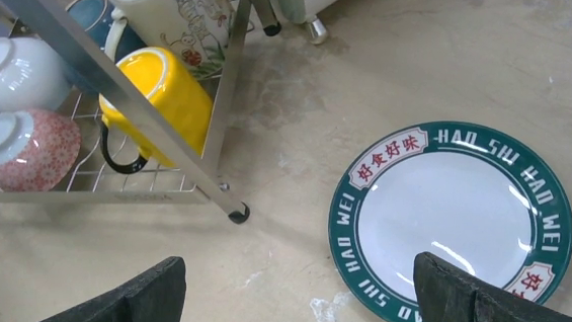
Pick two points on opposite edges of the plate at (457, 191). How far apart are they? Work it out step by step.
Physical size: about 19.9 cm
Opposite edges: (332, 252), (564, 192)
Size in pixels = sqrt((564 - 332)^2 + (252 - 192)^2) = 240 px
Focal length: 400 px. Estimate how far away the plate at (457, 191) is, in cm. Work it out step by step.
Distance = focal length * physical size / size in pixels = 400 * 19.9 / 240 = 33.2 cm
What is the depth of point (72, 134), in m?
0.46
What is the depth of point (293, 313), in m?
0.37
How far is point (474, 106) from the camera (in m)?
0.40
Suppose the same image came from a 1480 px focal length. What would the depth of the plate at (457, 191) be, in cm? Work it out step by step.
Distance = focal length * physical size / size in pixels = 1480 * 19.9 / 240 = 122.7 cm
